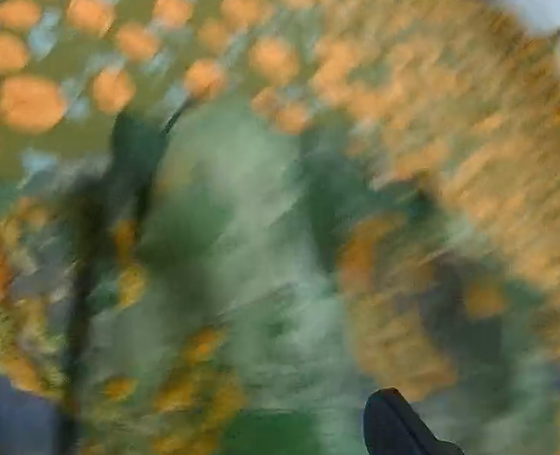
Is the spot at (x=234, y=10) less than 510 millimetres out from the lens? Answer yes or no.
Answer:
yes
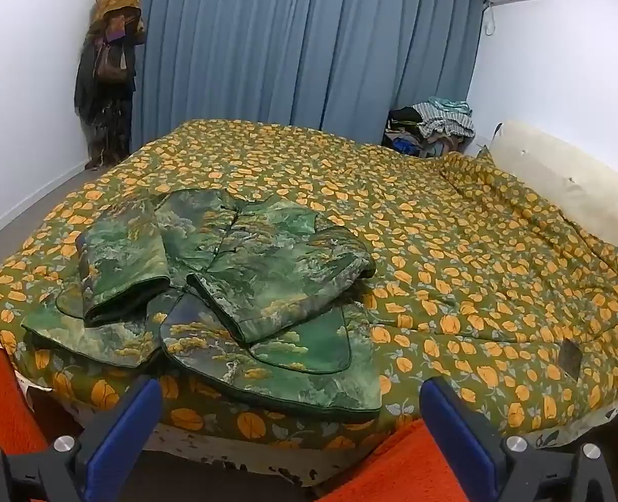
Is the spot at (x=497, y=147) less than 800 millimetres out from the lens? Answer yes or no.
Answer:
no
